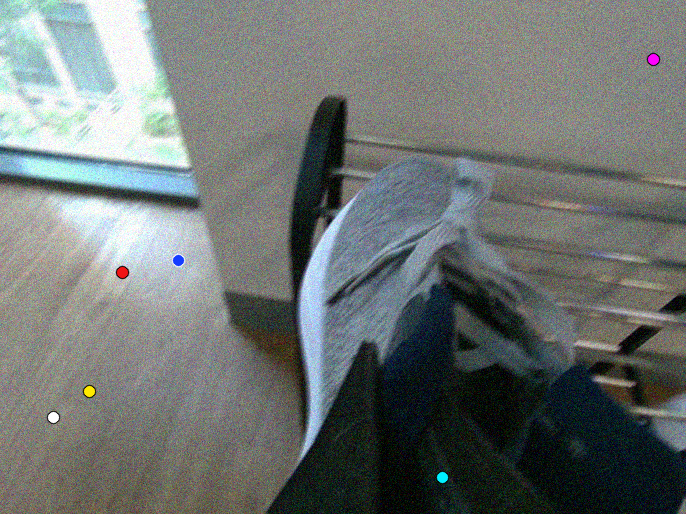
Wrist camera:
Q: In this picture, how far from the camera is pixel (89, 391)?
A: 736 millimetres
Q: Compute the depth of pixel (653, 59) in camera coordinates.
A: 356 millimetres
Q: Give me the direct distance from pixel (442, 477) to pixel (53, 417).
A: 841 millimetres
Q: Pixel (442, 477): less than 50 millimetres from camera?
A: no
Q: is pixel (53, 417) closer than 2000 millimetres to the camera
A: yes
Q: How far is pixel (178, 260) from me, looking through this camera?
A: 958 millimetres
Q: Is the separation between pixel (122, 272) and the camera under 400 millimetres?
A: no
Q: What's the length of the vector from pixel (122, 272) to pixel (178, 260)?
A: 118 millimetres
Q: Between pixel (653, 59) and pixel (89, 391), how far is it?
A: 888 millimetres
